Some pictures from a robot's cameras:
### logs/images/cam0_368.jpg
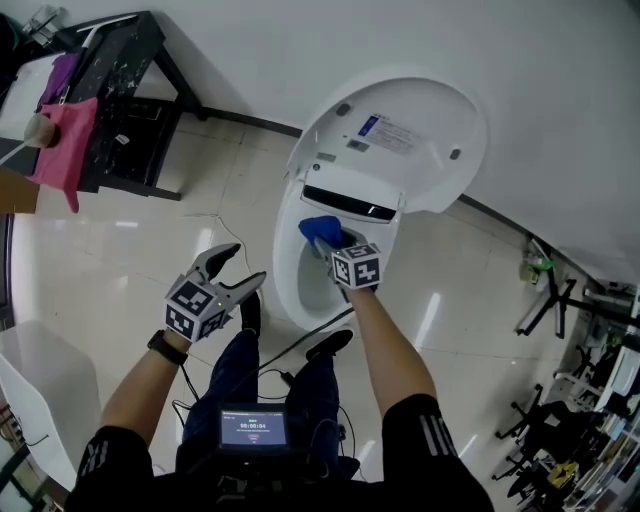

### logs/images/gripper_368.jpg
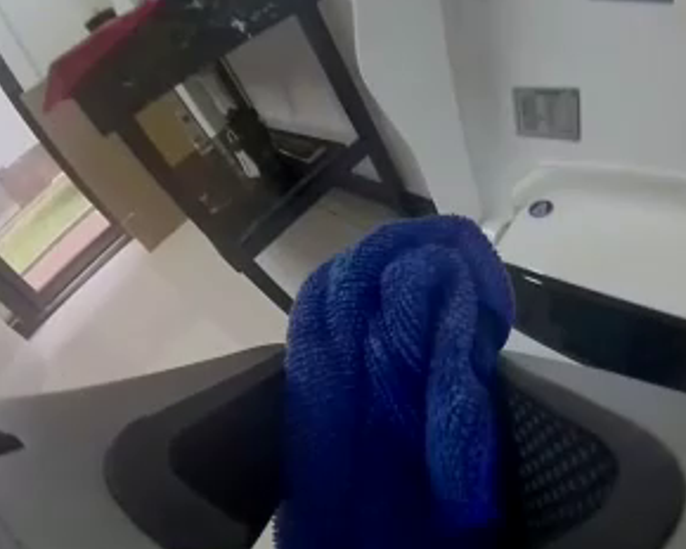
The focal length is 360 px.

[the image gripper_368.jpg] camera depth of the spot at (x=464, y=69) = 9 inches
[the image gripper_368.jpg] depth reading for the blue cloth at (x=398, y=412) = 4 inches
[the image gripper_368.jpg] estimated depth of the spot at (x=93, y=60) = 21 inches
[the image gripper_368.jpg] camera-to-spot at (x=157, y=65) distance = 23 inches
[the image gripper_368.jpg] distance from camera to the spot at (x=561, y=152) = 9 inches
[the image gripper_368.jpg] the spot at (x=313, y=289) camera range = 4 inches
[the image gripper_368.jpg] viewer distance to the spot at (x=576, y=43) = 6 inches
